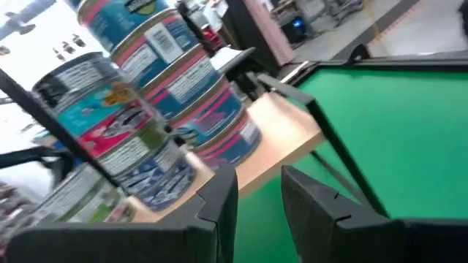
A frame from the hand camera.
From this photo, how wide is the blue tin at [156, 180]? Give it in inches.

2.9 inches

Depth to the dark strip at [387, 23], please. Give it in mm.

3221 millimetres

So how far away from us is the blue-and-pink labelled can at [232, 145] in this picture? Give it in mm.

261 millimetres

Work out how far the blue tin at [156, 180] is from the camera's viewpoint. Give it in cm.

28.2 centimetres

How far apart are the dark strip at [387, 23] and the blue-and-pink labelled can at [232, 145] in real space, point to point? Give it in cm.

391.7 centimetres

